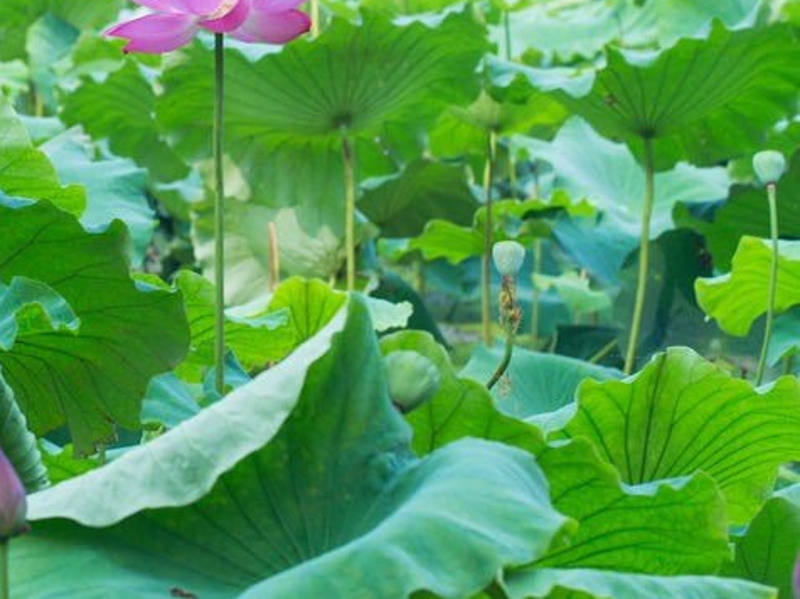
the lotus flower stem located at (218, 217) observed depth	3.05 metres
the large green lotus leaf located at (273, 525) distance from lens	2.63 metres
